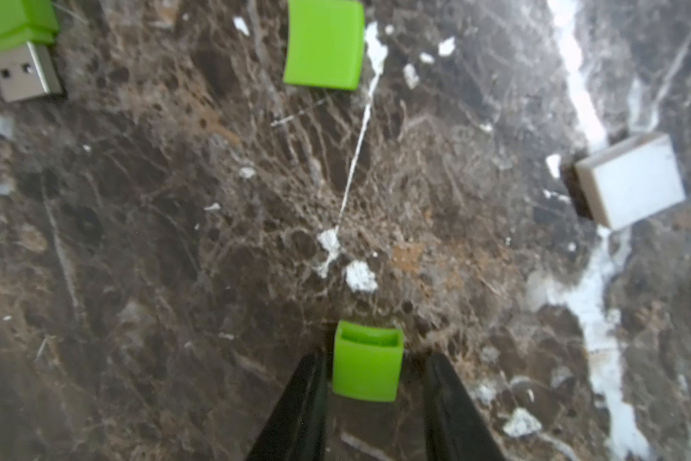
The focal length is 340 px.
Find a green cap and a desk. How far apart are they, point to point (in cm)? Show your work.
Green cap: pixel (367, 370), depth ≈ 9.0 cm
Desk: pixel (158, 219), depth ≈ 9.5 cm
Gap in the image plane ≈ 7.0 cm
Depth gap = 9.5 − 9.0 = 0.5 cm
Straight-line distance = √(gap in the image plane² + depth gap²) = √(7.0² + 0.5²) = 7.0 cm
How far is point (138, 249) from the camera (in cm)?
9.7
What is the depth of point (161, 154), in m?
0.091
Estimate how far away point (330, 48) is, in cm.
7.6
